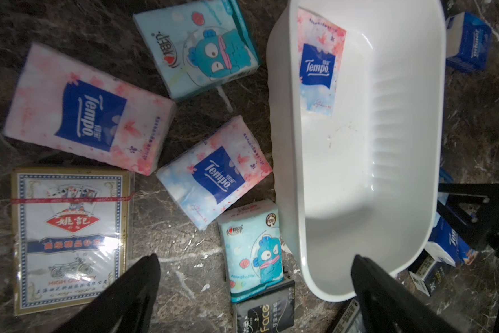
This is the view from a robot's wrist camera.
lateral correction for the white storage box @ 375,170 ... 14.3 centimeters right.
EE-frame delta to the black pack @ 265,310 ... 0.5 centimeters right / 11.5 centimeters down / 3.8 centimeters forward.
the teal cartoon pack @ 254,250 approach depth from the fingertips ... 4.9 centimeters.
forward reach from the fingertips to the white storage box @ 375,170 ... 14.2 centimeters.
